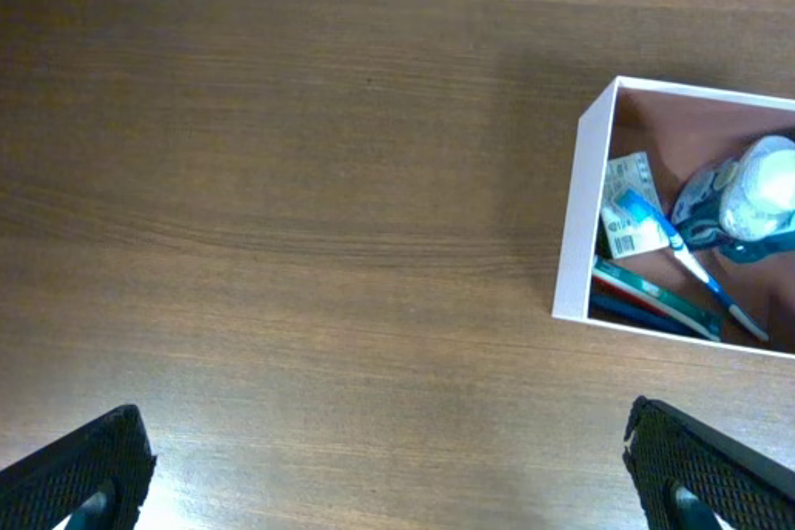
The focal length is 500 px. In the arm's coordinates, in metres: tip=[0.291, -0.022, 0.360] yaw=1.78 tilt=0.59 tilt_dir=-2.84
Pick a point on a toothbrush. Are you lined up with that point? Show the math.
Toothbrush: at (632, 203)
Where the gripper would land: (417, 341)
Error right in the picture ≈ 0.182 m
Error up in the picture ≈ 0.120 m
Picture right, in the arm's axes = (cos(yaw), sin(yaw)) = (cos(1.78), sin(1.78)) = (-0.208, 0.978)
Picture up, in the arm's axes = (-sin(yaw), cos(yaw)) = (-0.978, -0.208)
Move = error right · picture right + error up · picture up = 0.182 · (-0.208, 0.978) + 0.120 · (-0.978, -0.208) = (-0.155, 0.153) m
New position = tip + move = (0.291, -0.022) + (-0.155, 0.153) = (0.136, 0.131) m
Distance to move = √((-0.155)² + 0.153²) = 0.218 m
Lined up (within 0.02 m)? 0.218 ≥ 0.02, so no
